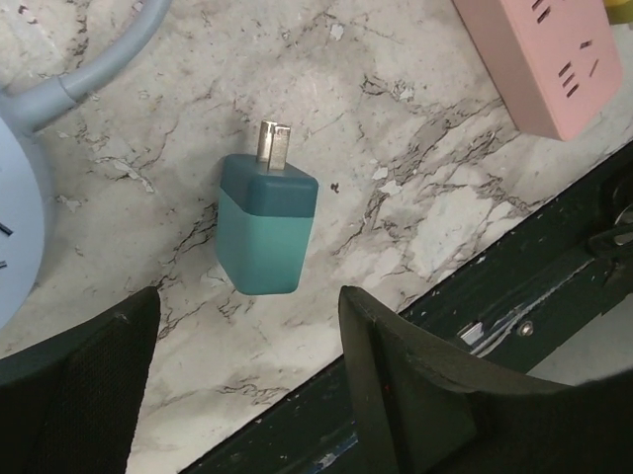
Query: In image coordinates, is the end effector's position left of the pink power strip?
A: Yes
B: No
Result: A
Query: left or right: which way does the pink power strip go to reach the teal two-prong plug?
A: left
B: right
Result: A
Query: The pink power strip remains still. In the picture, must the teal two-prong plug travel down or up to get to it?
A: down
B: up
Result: B
